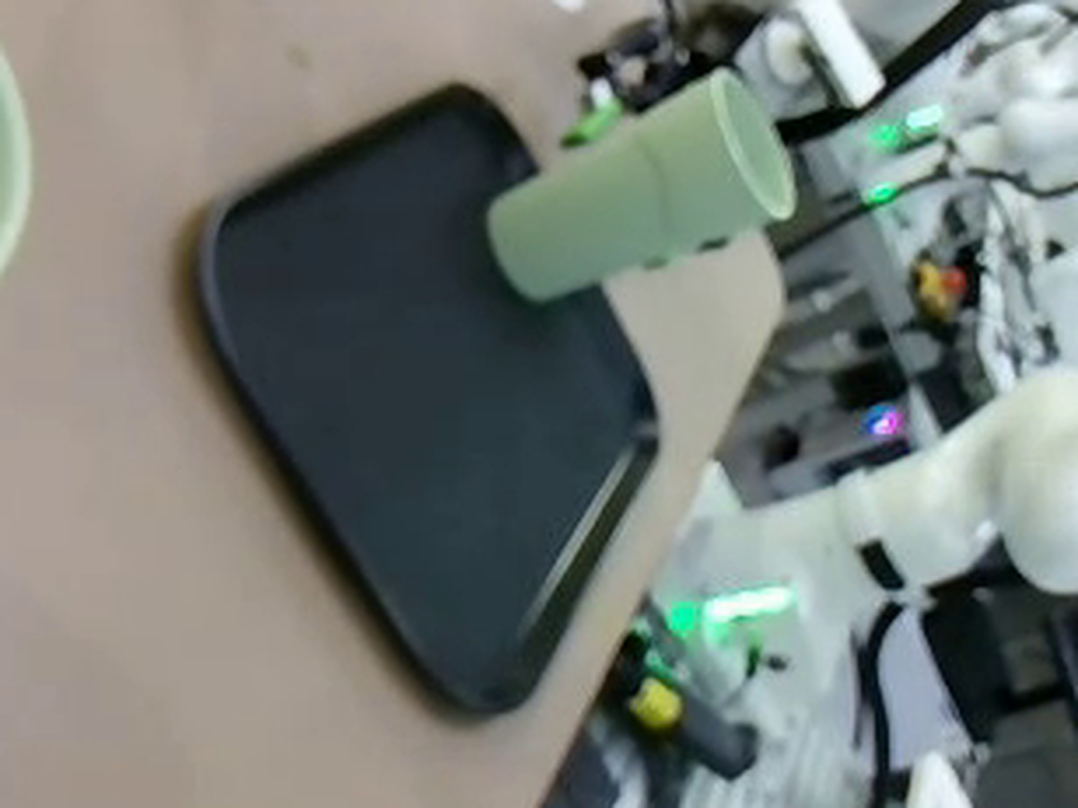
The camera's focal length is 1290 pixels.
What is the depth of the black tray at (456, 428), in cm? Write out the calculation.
Real span: about 26.2 cm
Opposite edges: (320, 154), (567, 621)
Span in pixels = sqrt((567 - 320)^2 + (621 - 154)^2) = 528 px
Distance = focal length * real span / span in pixels = 1290 * 26.2 / 528 = 64.0 cm
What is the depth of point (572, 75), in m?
0.93
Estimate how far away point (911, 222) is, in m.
2.63
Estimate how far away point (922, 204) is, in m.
2.66
